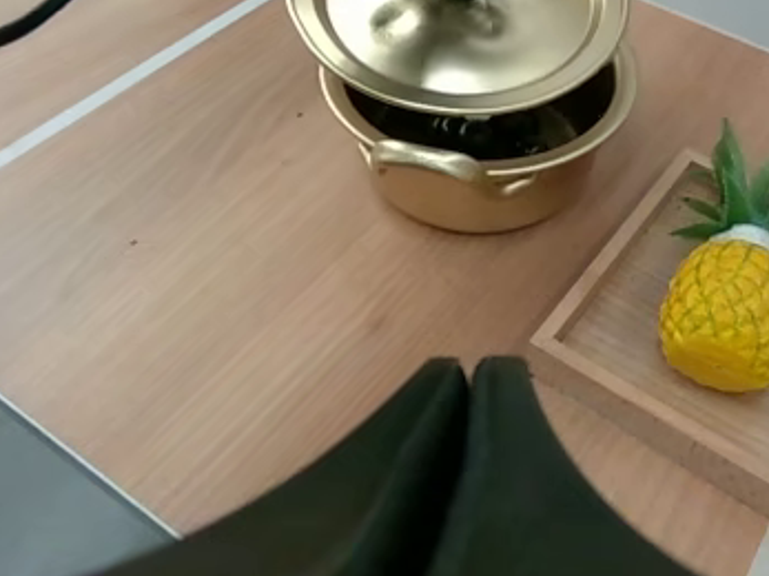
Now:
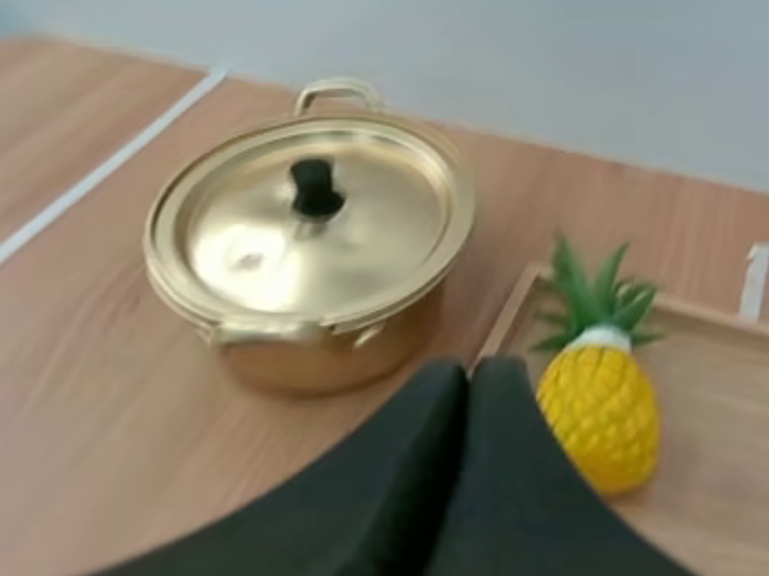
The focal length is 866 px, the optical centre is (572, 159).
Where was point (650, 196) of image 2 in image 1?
out of view
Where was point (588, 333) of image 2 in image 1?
[738, 228]
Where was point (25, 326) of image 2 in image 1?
[203, 112]
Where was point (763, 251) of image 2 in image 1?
out of view
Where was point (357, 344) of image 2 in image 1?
[506, 190]
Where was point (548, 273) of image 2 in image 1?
[705, 161]
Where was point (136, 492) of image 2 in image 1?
[281, 284]
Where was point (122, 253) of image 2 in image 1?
[297, 58]
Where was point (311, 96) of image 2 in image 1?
out of view
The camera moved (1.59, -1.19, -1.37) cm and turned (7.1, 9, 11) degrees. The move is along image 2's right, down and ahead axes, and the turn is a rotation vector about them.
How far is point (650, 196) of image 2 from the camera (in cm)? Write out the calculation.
Same point in image 1: out of view, so can't triangulate
Depth by eye ≈ 59.9 cm
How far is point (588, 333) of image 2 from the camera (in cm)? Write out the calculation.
Same point in image 1: (738, 228)
Lens distortion: small
With the camera's turn undone = (738, 228) rotated by (-7.1, -9, -11) degrees = (622, 315)
Disparity in x = 622 - 588 = 34 px
Pixels from centre = 622 - 572 = 50 px
Depth = (focal length · move right - pixels from centre · move ahead) / disparity = (866 · 1.59 - 50 · (-1.37)) / 34 = (1376.94 - (-68.5)) / 34 = 1445.44 / 34 = 42.5 cm
